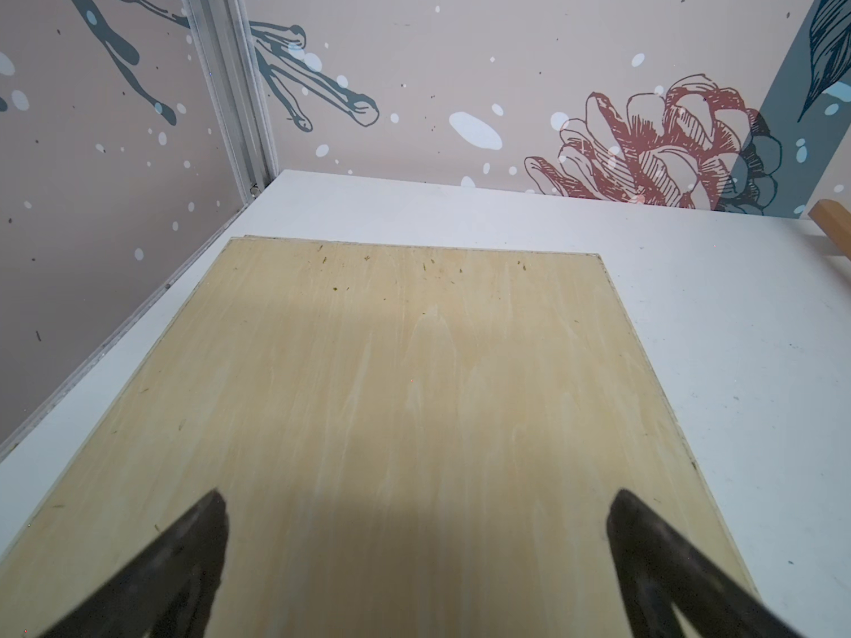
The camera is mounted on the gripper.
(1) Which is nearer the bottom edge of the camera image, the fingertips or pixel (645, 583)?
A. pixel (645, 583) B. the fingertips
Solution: A
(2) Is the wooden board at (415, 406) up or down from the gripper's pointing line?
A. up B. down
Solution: B
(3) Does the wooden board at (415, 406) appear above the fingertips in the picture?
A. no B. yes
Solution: B
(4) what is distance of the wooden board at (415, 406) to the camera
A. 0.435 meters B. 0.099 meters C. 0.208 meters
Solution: C
